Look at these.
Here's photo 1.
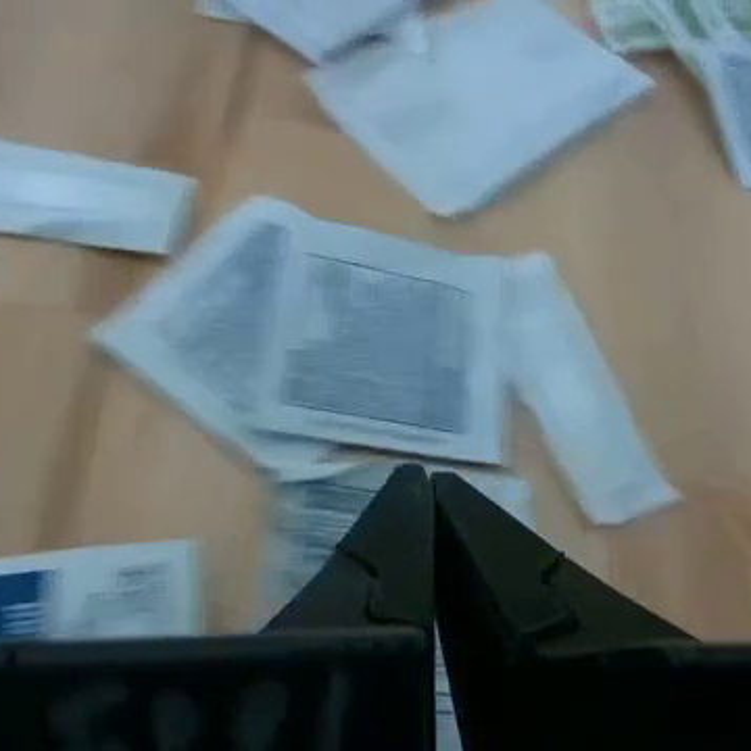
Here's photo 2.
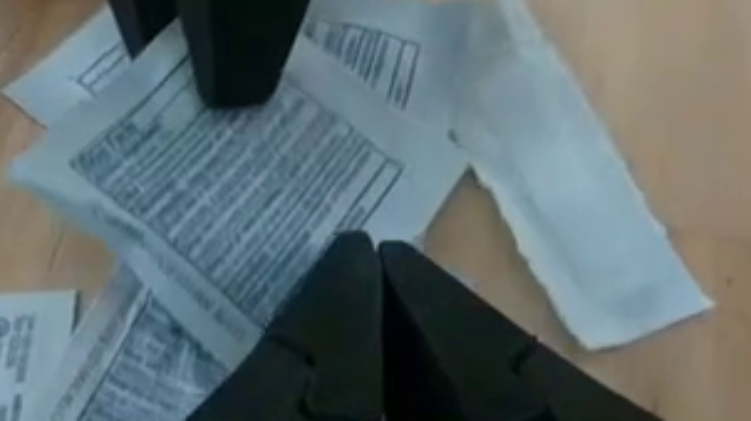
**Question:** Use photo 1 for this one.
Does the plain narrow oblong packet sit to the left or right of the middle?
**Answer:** Right

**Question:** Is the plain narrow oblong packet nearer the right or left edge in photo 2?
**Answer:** Right

